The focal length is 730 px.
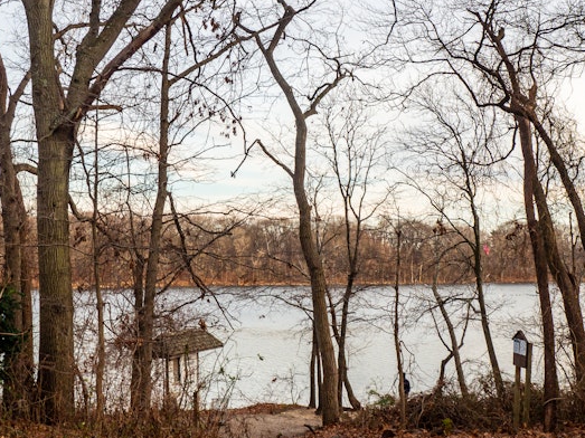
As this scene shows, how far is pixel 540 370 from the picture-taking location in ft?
70.8

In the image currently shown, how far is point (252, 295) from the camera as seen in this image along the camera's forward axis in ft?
70.3

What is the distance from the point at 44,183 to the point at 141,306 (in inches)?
207

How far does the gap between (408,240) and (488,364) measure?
5.17 meters

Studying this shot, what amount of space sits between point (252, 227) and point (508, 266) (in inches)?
571

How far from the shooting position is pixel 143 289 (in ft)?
55.4

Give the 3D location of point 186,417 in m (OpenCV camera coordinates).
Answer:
(-1.33, 2.49, 9.18)

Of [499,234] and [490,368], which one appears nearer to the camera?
[490,368]

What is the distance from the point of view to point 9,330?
38.4 feet

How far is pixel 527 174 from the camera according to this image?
1612 cm

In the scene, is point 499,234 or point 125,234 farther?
point 499,234

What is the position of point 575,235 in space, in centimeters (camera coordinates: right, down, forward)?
(864, 50, 2225)

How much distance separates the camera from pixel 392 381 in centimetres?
2945

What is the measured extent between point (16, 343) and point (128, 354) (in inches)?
72.4

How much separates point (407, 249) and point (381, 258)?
101 centimetres

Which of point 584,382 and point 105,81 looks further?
point 584,382

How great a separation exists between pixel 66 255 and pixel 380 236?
1788 cm

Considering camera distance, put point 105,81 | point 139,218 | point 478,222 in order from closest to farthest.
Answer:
point 105,81
point 139,218
point 478,222

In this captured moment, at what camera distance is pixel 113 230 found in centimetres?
1356

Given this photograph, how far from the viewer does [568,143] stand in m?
18.5

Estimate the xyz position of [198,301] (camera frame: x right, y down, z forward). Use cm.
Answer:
(-212, 186, 1651)

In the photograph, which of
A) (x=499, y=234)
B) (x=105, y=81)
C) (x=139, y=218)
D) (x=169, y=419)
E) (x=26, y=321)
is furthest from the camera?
(x=499, y=234)

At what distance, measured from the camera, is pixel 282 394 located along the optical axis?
1190 inches
